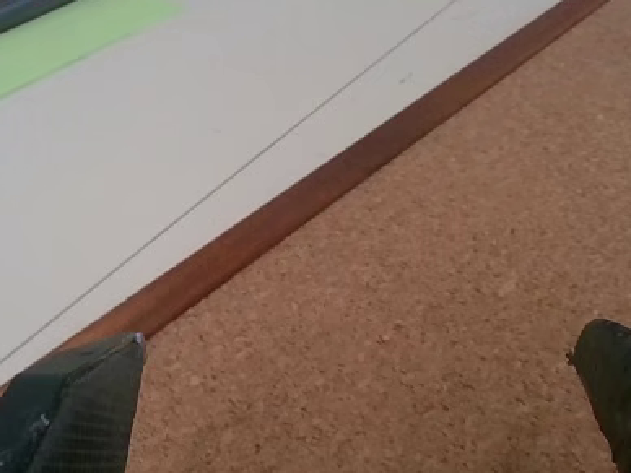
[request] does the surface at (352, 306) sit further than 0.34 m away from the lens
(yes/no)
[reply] no
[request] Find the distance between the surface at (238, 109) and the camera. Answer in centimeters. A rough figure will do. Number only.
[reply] 31
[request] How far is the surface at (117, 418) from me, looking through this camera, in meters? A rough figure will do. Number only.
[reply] 0.09
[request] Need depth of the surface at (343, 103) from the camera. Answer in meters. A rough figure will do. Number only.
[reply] 0.30
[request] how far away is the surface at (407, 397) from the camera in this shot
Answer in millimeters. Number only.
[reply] 158
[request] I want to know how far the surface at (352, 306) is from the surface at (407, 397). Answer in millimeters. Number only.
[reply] 36
